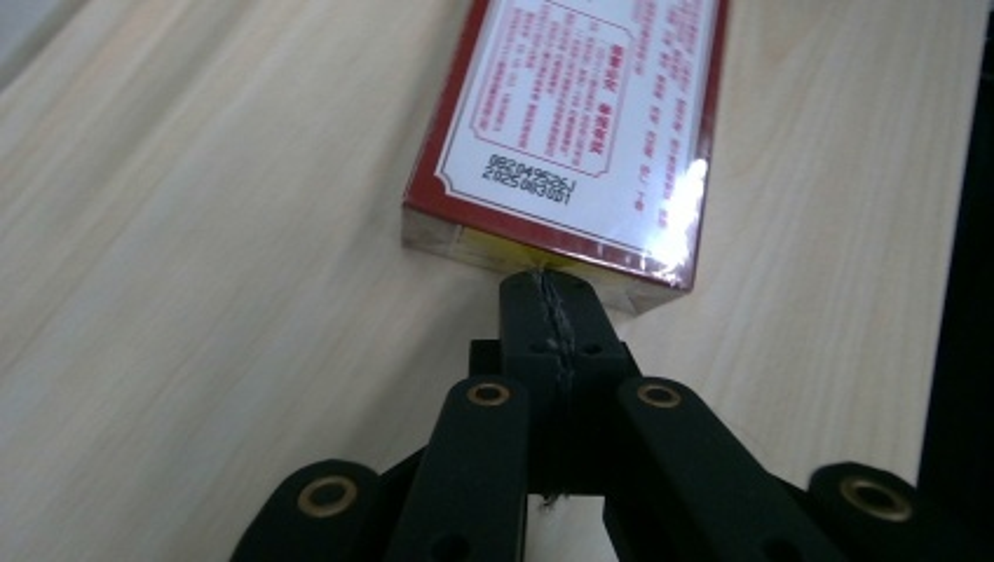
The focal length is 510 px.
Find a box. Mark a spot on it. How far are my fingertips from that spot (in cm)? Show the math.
Where the fingertips would meet: at (540, 315), depth ~ 11.4 cm
Box: at (561, 174), depth ~ 10.1 cm
Forward = object depth - fingertip depth = 10.1 - 11.4 = -1.3 cm
Right of the fingertips ~ 0.3 cm
Down from the fingertips ~ -2.9 cm
Total distance = sqrt(forward**2 + right**2 + down**2) = sqrt((-1.3)**2 + 0.3**2 + (-2.9)**2) = 3.2 cm
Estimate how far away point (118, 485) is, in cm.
9.5
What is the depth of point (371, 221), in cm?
11.7
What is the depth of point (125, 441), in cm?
9.7
